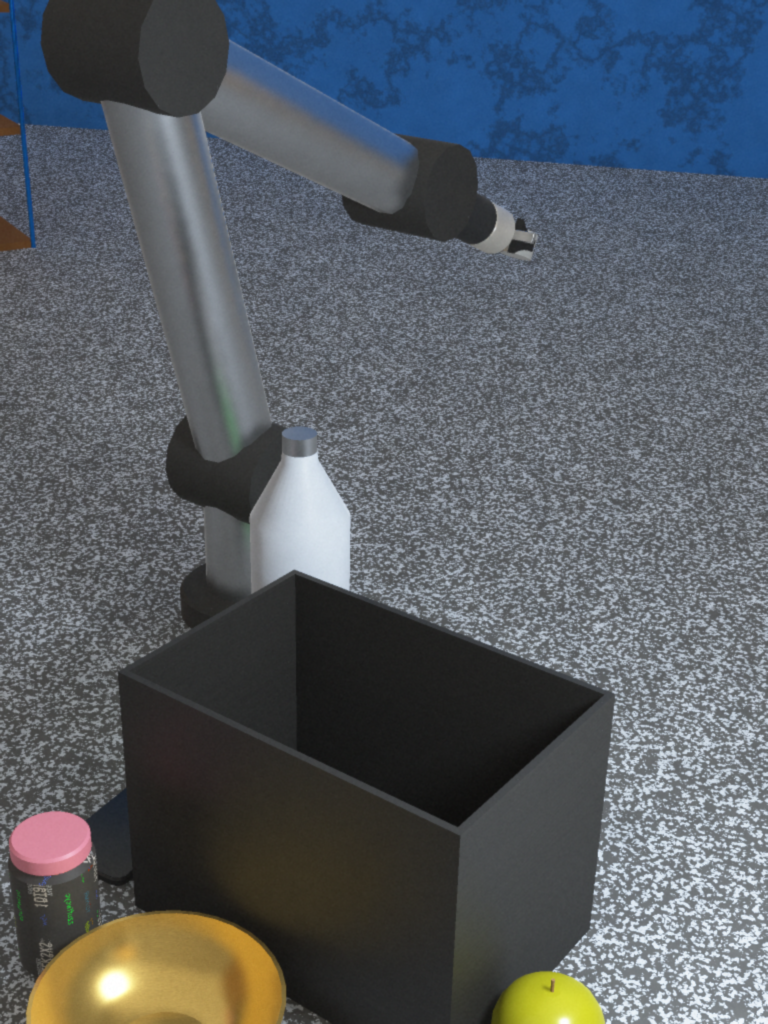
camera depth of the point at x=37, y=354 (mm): 2262
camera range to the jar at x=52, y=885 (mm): 1002
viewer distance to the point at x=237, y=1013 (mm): 1005
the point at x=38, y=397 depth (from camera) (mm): 2095
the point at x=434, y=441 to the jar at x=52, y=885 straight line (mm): 1084
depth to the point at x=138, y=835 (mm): 1082
